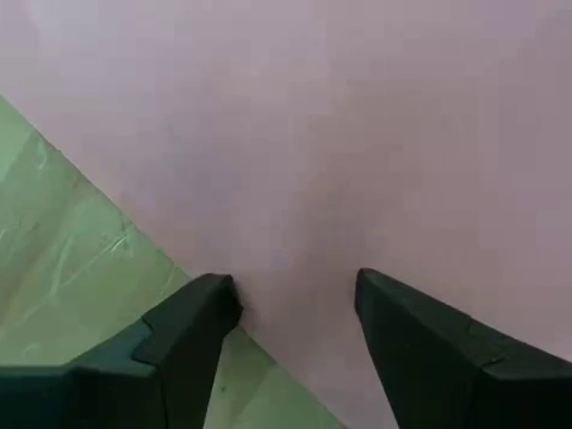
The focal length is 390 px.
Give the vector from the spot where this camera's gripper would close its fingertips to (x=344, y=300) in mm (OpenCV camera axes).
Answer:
(16, 4, 0)

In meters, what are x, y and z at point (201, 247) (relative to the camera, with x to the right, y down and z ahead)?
(-0.023, 0.009, 0.103)

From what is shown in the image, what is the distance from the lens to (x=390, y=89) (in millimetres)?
106

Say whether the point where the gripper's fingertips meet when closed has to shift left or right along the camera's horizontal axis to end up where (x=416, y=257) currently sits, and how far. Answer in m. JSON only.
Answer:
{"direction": "right", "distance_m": 0.035}

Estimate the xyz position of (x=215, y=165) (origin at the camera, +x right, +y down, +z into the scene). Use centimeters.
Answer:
(-1.9, -1.3, 10.2)

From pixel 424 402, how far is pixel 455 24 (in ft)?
0.309

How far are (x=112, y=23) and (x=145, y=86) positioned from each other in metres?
0.018

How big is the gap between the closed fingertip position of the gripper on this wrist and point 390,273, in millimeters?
29

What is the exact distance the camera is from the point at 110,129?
0.323 feet

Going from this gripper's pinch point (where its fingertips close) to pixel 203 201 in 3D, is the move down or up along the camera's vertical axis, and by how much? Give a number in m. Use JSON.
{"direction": "up", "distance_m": 0.024}

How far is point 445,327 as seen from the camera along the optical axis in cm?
7.1

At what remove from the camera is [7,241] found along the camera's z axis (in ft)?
0.314

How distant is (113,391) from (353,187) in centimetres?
8.1

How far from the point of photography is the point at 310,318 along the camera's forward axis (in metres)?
0.109

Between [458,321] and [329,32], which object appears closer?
[458,321]

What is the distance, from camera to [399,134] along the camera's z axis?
107 mm

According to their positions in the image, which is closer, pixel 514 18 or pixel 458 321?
pixel 458 321

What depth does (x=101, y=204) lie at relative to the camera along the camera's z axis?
0.099 meters

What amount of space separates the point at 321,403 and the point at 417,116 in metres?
0.084

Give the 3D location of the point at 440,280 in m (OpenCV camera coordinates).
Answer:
(0.043, 0.018, 0.110)

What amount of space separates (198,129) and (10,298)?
0.068m

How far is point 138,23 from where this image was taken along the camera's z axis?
9.7 cm

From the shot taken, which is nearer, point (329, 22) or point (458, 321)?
point (458, 321)

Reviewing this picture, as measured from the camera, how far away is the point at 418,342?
74 mm

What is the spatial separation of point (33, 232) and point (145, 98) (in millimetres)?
47
